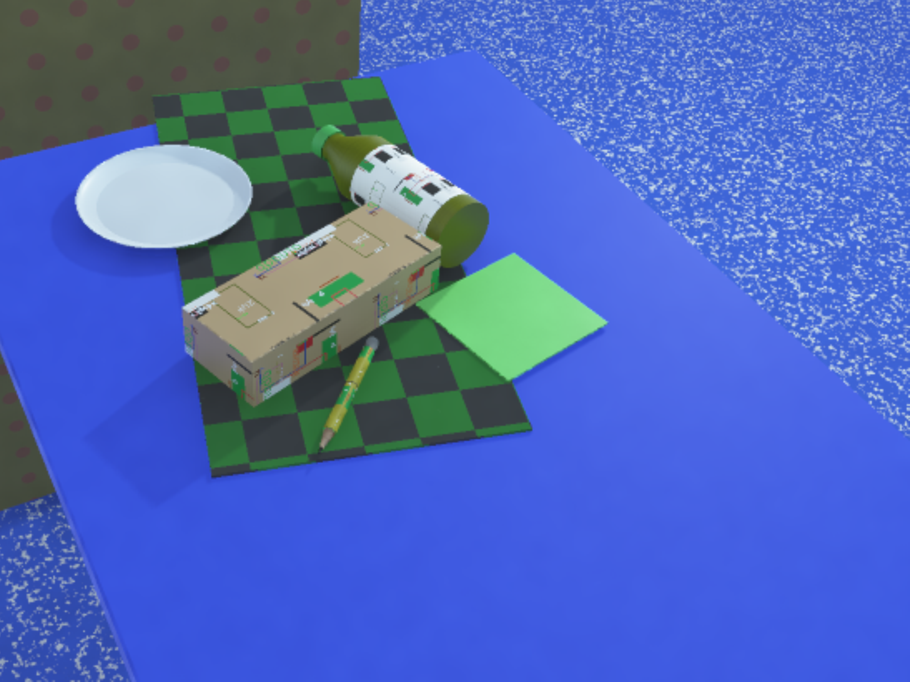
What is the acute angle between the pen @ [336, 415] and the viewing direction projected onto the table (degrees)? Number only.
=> 11
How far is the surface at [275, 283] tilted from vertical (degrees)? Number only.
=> 90
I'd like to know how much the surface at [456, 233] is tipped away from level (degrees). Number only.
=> 90
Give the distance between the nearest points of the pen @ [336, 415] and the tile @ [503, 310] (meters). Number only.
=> 0.054
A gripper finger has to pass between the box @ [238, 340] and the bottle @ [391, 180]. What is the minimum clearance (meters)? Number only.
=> 0.007
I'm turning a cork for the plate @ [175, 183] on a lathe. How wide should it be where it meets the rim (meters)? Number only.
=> 0.148
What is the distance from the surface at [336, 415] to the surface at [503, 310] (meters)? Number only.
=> 0.179
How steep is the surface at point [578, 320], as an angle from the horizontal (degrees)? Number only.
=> 0
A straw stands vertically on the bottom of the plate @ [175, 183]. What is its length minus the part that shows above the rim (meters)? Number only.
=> 0.009
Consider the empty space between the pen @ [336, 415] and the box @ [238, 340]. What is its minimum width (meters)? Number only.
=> 0.008
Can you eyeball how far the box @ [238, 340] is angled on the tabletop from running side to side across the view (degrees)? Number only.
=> 48
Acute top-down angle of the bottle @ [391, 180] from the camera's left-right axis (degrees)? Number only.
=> 46
